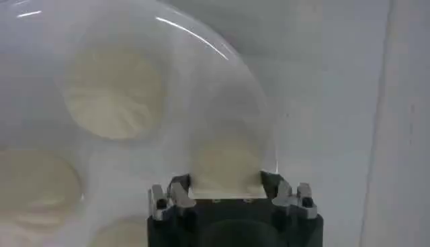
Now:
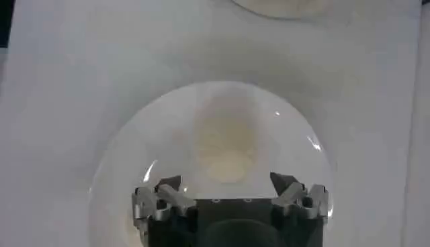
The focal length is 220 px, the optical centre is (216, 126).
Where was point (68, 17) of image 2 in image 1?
out of view
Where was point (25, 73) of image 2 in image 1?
out of view
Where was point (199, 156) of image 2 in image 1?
[81, 106]
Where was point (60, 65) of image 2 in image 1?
out of view
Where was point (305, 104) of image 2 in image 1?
[241, 34]
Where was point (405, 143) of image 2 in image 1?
[373, 89]
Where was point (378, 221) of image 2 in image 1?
[338, 183]
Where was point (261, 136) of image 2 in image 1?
[174, 76]
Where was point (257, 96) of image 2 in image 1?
[160, 16]
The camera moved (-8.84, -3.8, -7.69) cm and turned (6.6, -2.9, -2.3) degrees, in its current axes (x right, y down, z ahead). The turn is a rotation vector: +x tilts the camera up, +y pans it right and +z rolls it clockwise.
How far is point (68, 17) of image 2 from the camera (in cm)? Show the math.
In image 1: out of view, so can't triangulate
Depth ≈ 24.9 cm
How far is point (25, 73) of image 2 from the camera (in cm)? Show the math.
In image 1: out of view, so can't triangulate
Depth ≈ 23.8 cm
